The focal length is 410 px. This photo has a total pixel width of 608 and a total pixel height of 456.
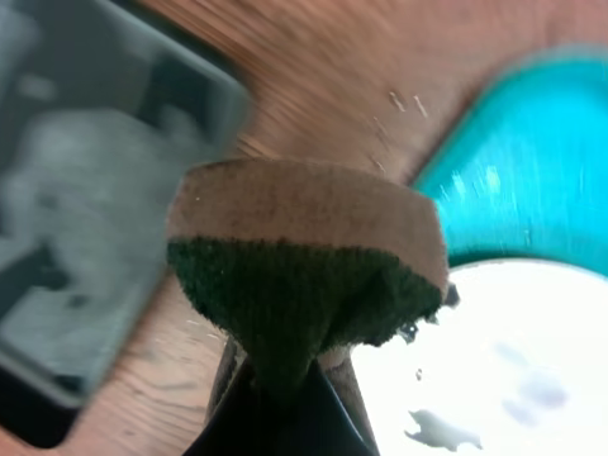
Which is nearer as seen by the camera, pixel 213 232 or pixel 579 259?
pixel 213 232

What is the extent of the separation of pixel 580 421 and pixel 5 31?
418 mm

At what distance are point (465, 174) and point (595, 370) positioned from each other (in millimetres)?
138

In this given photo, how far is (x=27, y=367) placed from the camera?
28.0 cm

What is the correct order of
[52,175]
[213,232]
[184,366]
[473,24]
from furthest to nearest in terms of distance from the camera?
1. [184,366]
2. [52,175]
3. [473,24]
4. [213,232]

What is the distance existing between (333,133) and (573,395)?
20.8cm

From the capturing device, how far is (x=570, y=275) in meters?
0.24

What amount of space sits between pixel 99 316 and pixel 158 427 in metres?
0.09

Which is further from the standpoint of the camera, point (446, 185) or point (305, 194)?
point (446, 185)

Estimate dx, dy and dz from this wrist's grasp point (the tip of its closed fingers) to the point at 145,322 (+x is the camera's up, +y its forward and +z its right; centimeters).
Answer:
(-3.0, 17.7, -10.1)

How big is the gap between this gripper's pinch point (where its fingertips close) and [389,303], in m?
0.03

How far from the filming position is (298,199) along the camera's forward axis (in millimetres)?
72

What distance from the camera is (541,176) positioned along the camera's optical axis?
229mm

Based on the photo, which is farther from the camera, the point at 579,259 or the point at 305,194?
the point at 579,259

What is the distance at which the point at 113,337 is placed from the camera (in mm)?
270

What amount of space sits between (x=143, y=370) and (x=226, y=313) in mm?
243

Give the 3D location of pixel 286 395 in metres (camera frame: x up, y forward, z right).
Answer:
(-0.029, 0.072, -0.003)

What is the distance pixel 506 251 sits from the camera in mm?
238

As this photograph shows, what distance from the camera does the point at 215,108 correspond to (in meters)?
0.24

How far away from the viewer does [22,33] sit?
237mm

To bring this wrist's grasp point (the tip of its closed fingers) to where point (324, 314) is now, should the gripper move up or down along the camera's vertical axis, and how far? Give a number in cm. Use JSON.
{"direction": "up", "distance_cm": 1.9}

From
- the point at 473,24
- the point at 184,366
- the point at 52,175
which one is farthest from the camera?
the point at 184,366

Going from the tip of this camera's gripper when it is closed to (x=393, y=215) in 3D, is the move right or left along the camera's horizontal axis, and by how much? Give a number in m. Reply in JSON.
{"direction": "right", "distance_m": 0.023}

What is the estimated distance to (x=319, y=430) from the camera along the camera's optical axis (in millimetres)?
61

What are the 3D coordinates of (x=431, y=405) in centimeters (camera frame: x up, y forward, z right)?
(-11.1, 26.0, 7.9)

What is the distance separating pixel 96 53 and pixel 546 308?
30.1 cm

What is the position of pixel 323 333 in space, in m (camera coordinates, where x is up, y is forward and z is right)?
(-0.019, 0.074, 0.003)
